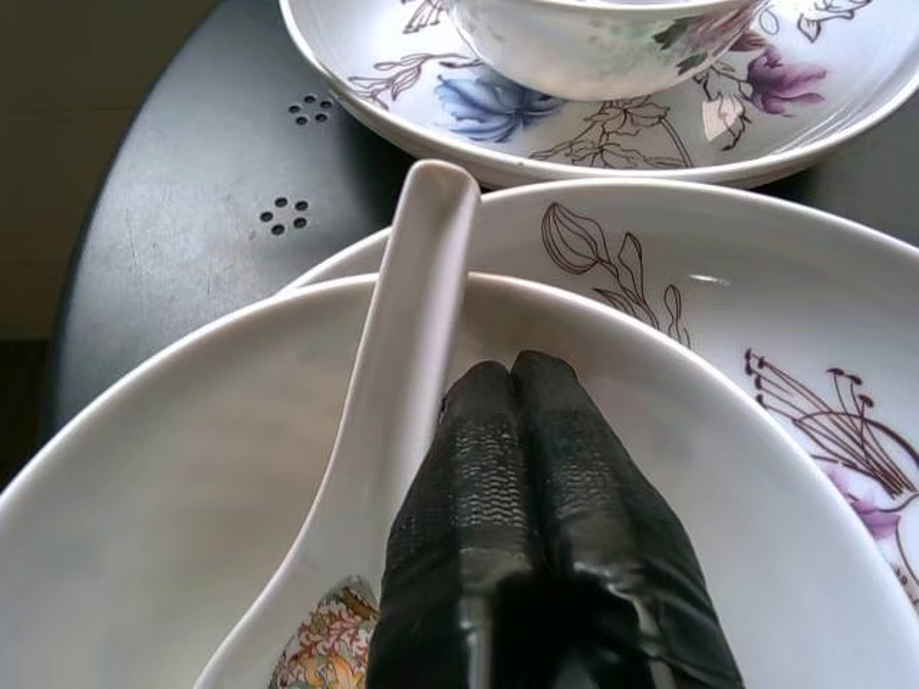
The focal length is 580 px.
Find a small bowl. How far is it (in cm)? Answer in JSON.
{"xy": [566, 49], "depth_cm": 16.1}
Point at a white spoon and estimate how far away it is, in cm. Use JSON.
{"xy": [388, 424], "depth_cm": 10.3}
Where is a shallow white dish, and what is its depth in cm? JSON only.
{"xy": [148, 524], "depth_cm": 10.5}
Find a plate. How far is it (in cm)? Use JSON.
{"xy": [819, 71], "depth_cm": 19.1}
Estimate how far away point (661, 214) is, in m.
0.136
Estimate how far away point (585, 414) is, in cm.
7.4
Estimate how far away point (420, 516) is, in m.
0.063
